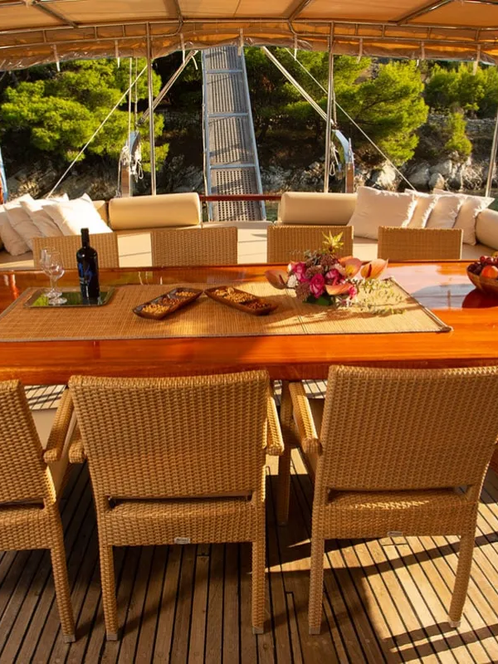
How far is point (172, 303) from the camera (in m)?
2.072
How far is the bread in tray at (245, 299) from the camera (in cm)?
209.8
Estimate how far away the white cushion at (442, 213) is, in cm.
456.2
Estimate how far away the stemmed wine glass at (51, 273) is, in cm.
216.4
